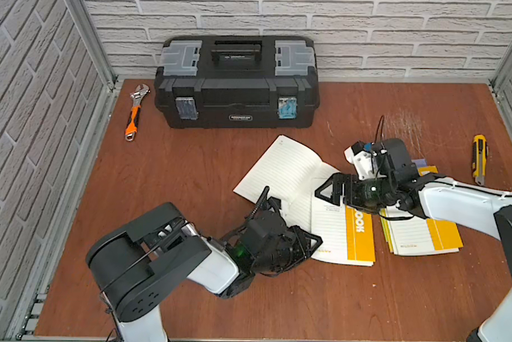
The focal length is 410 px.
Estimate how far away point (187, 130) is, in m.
1.107
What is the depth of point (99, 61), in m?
1.178
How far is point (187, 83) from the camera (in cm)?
98.1
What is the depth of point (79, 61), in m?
1.105
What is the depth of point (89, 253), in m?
0.493
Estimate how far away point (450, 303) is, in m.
0.838
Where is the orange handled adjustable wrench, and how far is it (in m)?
(132, 123), 1.109 m
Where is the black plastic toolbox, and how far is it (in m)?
(201, 81), 0.980 m
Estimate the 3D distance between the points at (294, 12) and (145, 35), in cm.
42.7
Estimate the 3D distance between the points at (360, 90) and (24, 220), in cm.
90.6
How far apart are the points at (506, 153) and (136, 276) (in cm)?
96.9
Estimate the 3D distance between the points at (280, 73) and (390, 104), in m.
0.369
